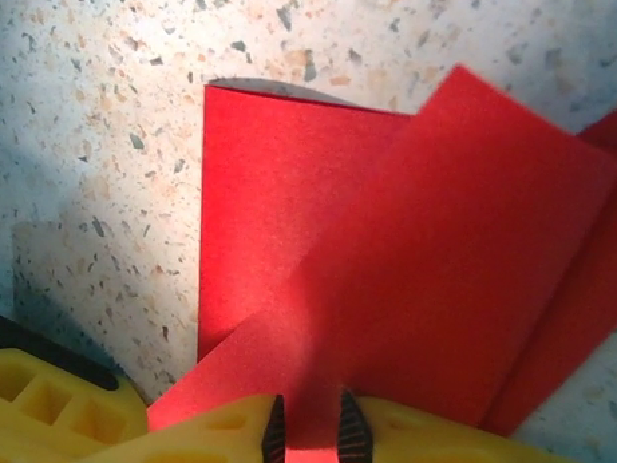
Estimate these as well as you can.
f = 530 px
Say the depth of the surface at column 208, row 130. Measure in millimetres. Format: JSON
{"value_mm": 94}

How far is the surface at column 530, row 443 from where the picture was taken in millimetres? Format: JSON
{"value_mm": 76}

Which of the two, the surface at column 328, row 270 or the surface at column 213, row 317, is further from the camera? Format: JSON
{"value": "surface at column 213, row 317"}

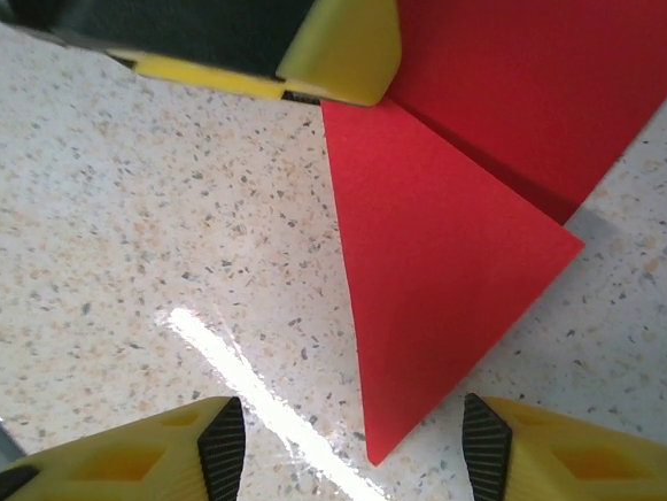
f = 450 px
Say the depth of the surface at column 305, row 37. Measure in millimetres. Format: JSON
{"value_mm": 83}

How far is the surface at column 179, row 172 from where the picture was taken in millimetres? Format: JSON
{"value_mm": 184}

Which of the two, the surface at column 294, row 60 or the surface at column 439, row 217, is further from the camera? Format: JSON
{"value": "surface at column 439, row 217"}

